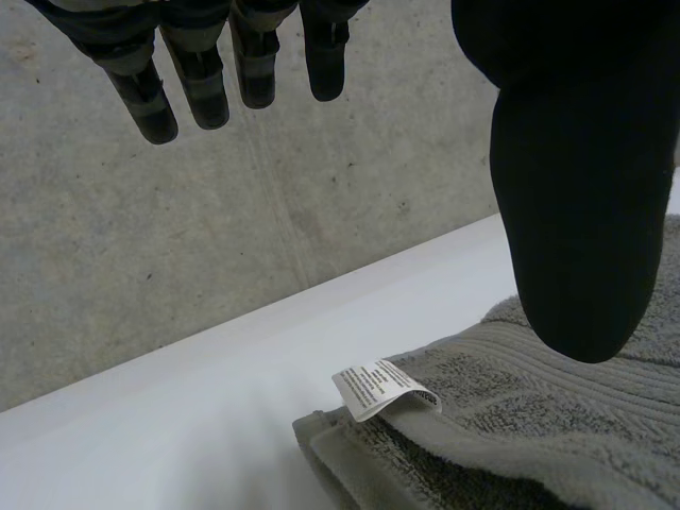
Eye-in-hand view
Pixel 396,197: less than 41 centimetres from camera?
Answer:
No.
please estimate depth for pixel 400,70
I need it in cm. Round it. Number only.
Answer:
72
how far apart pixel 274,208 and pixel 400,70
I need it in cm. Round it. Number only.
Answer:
33
